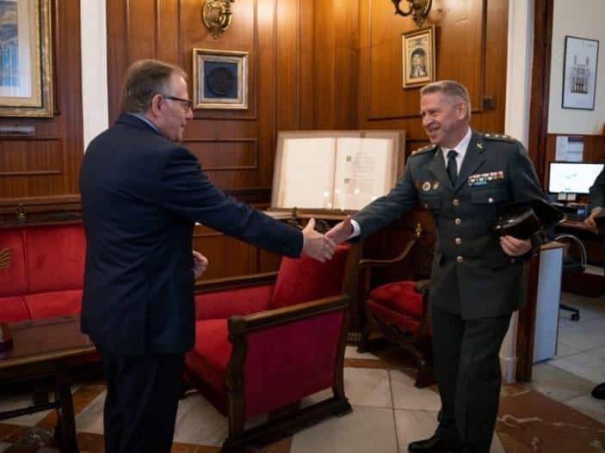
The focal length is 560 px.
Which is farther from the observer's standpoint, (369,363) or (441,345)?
(369,363)

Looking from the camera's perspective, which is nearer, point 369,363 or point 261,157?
point 369,363

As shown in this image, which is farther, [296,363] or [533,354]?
[533,354]

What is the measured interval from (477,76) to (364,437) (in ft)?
6.99

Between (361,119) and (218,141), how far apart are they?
3.67ft

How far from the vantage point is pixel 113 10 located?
12.4 ft

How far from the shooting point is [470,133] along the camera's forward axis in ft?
7.27

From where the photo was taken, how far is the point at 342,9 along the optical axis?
4279 millimetres

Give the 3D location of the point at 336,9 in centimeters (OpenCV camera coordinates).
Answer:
(26, -167, 430)

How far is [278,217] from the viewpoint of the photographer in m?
4.00

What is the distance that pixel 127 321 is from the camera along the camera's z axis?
164 cm

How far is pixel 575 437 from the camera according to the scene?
2.61 metres

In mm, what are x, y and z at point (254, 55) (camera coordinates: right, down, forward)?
(-368, -1307, 4277)

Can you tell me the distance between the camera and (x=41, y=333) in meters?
2.45

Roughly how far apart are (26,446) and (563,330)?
11.7 ft

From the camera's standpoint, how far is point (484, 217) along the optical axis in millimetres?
2111

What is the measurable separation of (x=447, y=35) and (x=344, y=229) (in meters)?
1.82

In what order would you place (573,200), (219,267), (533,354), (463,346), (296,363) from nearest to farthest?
(463,346) < (296,363) < (533,354) < (219,267) < (573,200)

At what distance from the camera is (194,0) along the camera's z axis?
4.01m

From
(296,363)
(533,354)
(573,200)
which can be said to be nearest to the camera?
(296,363)

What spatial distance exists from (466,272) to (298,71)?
110 inches

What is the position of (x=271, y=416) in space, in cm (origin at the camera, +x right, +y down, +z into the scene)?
(-15, 92, 271)

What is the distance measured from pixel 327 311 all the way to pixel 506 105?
153 cm
